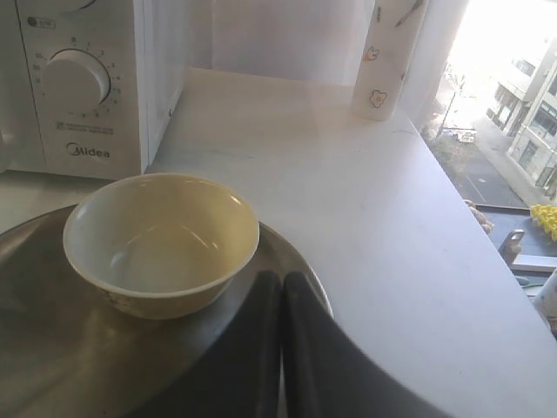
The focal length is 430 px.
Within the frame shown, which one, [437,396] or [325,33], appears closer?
[437,396]

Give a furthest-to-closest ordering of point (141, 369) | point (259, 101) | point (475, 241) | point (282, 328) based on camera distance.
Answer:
1. point (259, 101)
2. point (475, 241)
3. point (141, 369)
4. point (282, 328)

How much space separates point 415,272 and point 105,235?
25.3cm

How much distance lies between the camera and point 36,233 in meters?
0.34

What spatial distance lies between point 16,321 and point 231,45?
583 millimetres

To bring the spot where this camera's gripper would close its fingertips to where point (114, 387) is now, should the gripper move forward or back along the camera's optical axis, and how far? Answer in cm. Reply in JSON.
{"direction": "forward", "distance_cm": 12.6}

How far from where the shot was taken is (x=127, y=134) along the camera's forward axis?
0.38 m

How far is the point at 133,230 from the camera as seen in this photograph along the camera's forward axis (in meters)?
0.34

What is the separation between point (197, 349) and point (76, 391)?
7.1 cm

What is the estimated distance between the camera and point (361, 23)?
2.369ft

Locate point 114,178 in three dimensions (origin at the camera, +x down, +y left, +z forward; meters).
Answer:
(-0.014, 0.154, 0.409)

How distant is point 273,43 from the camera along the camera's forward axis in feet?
2.42

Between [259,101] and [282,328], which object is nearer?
[282,328]

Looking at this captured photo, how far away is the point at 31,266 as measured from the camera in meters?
0.31

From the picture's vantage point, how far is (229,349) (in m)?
0.08

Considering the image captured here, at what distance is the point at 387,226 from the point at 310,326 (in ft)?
1.14

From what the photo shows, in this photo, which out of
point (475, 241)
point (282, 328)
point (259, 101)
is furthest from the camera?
point (259, 101)

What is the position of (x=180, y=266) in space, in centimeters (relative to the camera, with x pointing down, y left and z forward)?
(5.5, 7.3, 32.6)

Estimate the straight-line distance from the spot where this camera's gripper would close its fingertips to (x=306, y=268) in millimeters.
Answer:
228

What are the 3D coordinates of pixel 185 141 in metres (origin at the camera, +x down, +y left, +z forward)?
(-0.062, 0.108, 0.507)

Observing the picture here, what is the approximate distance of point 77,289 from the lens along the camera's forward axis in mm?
298

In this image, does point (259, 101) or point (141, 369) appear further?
point (259, 101)

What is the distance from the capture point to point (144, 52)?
36.9 cm

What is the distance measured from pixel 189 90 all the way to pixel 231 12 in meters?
0.17

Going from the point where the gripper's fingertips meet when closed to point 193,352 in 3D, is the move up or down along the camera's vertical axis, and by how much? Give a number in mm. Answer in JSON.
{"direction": "down", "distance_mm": 68}

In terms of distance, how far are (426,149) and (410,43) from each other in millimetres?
141

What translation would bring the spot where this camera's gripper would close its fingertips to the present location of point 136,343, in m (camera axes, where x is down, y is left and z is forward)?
(0.062, 0.088, 0.150)
